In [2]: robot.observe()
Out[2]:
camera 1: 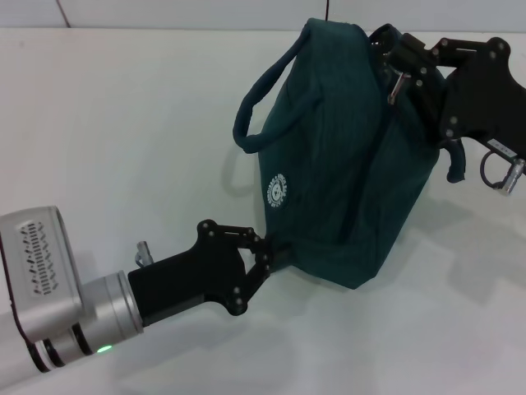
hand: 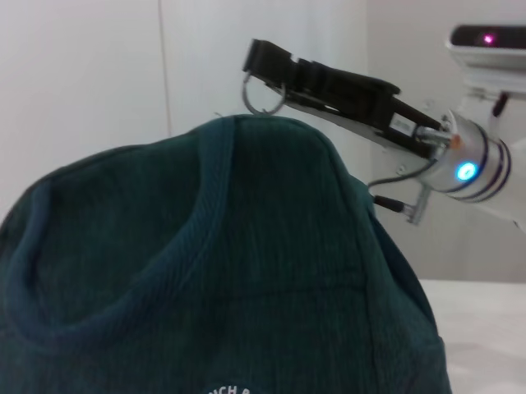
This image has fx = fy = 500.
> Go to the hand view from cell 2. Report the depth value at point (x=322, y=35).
123cm
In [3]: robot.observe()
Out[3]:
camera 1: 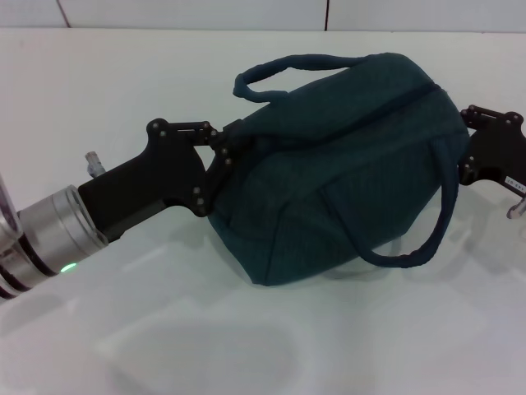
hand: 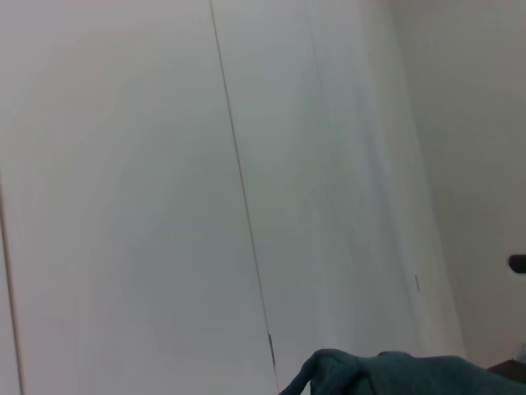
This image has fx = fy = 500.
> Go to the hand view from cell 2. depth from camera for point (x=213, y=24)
80cm
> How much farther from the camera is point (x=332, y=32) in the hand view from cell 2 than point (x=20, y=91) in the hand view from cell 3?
84cm
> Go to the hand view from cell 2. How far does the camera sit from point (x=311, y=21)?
116cm
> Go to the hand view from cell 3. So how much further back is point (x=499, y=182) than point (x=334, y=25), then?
35cm
